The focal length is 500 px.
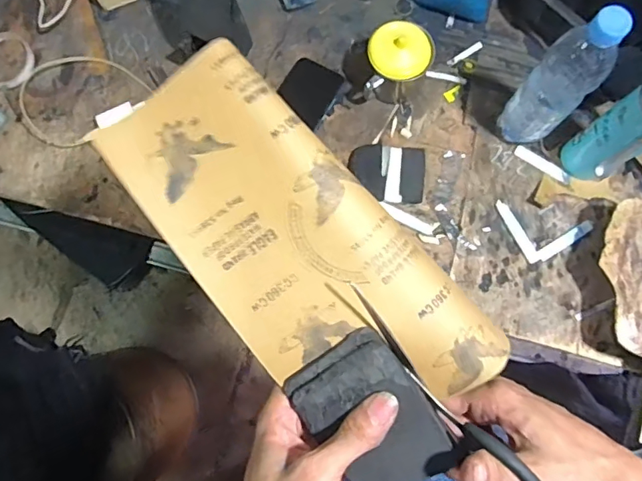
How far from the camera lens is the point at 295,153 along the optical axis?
1.017ft

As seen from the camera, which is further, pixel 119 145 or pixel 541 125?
pixel 541 125

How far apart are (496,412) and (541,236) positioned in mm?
401

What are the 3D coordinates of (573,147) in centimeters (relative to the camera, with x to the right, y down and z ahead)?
(34.2, -12.6, 67.3)

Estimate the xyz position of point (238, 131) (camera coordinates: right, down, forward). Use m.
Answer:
(-0.052, -0.068, 0.310)

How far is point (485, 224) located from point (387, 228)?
40.3 centimetres

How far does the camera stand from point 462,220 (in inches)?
26.92

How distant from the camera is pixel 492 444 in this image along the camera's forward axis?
12.10 inches

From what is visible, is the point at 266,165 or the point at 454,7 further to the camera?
the point at 454,7

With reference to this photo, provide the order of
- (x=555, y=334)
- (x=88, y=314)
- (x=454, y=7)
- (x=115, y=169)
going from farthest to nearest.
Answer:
1. (x=88, y=314)
2. (x=454, y=7)
3. (x=555, y=334)
4. (x=115, y=169)

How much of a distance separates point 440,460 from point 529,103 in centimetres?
46.9

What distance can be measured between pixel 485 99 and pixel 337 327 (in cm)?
52.9

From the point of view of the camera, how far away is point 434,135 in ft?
2.33

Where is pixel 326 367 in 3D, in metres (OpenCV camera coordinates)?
(0.004, 0.081, 0.316)

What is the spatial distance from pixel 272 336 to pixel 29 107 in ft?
1.97

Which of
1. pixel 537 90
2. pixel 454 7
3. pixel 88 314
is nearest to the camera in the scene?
pixel 537 90

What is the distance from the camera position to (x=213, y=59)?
303mm

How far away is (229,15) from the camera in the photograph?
0.63m

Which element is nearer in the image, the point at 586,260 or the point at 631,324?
the point at 631,324

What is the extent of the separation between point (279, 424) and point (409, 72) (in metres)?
0.50

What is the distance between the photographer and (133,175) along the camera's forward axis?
309 millimetres

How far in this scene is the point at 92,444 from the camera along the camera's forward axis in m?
0.92

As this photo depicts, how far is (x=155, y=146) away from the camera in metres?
0.31
